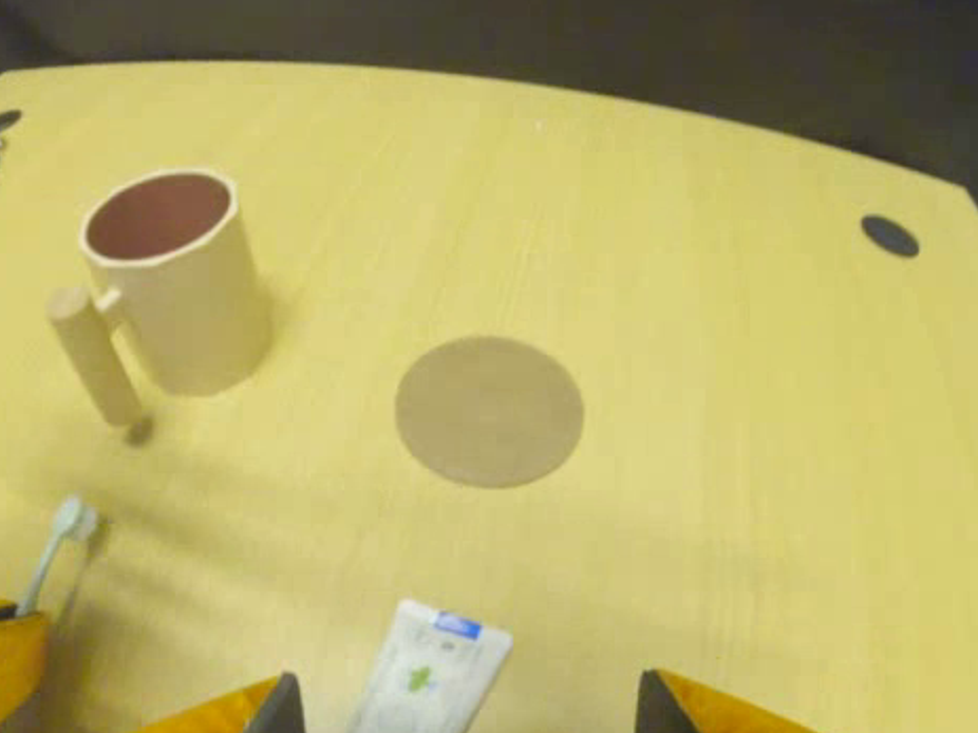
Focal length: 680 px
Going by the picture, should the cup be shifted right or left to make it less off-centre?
right
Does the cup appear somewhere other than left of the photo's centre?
no
